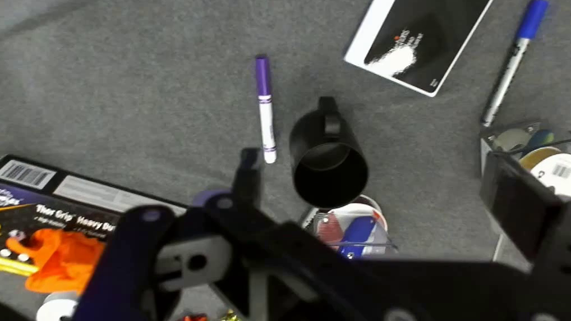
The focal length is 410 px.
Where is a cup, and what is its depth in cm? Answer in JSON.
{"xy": [318, 141], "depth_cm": 44.1}
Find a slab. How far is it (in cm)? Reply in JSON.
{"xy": [443, 1], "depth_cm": 46.3}
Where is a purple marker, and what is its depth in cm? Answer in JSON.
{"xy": [265, 108], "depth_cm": 51.0}
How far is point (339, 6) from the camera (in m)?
0.48
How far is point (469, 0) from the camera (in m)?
0.46
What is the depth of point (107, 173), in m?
0.55
